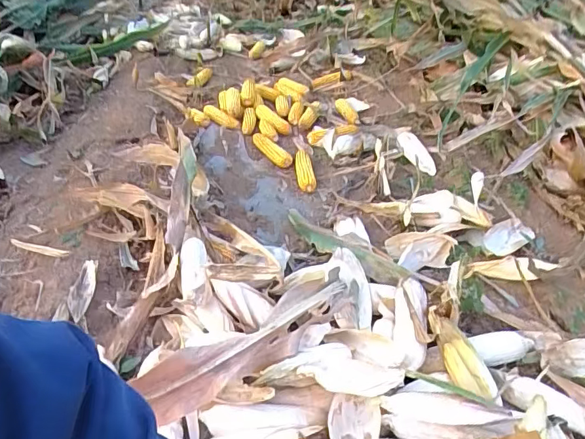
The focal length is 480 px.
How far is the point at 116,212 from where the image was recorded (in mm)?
1367

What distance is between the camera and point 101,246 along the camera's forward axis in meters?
1.288

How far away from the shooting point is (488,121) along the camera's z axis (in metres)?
1.631

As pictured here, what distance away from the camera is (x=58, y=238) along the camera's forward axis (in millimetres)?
1282

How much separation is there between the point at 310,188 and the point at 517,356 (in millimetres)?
779

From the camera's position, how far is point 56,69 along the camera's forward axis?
2201 millimetres

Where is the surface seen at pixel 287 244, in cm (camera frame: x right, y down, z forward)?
(-1.5, 7.1, 135.1)

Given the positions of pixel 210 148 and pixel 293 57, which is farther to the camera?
pixel 293 57

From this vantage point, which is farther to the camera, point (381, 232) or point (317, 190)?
point (317, 190)

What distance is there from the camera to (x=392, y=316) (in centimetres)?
105.4

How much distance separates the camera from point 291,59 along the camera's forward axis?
2.458 m

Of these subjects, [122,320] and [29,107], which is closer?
[122,320]

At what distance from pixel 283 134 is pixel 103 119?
2.585 feet

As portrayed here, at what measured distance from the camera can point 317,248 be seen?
1305mm

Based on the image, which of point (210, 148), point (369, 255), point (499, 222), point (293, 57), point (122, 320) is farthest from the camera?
point (293, 57)

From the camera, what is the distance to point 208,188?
1.503 m

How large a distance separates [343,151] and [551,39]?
0.887 metres

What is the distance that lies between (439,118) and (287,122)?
55.6cm

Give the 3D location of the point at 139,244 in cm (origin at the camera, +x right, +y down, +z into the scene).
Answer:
(-41.9, 6.7, 130.0)

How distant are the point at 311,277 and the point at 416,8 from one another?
6.089 ft

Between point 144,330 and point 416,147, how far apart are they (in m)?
1.138

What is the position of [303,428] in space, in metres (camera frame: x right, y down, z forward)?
(0.018, 0.339, 0.779)

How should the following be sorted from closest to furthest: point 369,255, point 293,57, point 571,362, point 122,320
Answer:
point 571,362 < point 122,320 < point 369,255 < point 293,57
